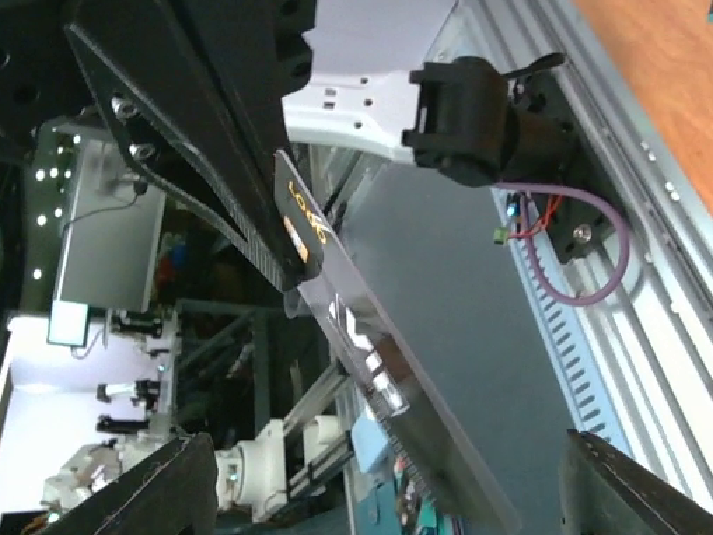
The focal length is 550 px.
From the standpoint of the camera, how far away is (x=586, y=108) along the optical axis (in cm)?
45.7

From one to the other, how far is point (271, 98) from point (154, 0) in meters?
0.033

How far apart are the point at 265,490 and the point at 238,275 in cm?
266.3

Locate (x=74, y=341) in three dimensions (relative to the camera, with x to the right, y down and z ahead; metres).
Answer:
(-1.711, 0.448, 3.423)

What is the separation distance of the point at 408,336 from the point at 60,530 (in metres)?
0.637

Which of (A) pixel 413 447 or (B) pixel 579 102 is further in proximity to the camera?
(B) pixel 579 102

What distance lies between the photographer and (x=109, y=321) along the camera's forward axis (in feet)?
10.541

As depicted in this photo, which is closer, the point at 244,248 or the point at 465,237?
the point at 244,248

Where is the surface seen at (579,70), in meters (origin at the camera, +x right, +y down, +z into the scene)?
(0.199, -0.175, 0.479)

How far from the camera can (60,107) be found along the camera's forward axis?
159 millimetres

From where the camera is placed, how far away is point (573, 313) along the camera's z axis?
442 millimetres

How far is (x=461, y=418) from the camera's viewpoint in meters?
0.564

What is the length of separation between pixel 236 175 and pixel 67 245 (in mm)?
791

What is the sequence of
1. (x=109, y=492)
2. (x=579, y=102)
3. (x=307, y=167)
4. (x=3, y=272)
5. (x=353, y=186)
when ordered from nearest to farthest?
1. (x=109, y=492)
2. (x=579, y=102)
3. (x=353, y=186)
4. (x=307, y=167)
5. (x=3, y=272)

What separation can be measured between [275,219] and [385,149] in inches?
11.60

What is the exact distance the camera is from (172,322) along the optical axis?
3.187m

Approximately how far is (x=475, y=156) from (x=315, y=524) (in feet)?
2.639

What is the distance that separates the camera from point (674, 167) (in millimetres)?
378

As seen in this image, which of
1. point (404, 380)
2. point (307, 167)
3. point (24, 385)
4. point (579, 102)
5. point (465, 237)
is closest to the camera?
point (404, 380)

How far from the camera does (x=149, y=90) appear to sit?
0.419 ft

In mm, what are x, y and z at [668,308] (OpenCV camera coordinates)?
(215, 28, 367)

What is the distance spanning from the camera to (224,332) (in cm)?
332.1

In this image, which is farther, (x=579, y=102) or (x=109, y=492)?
(x=579, y=102)
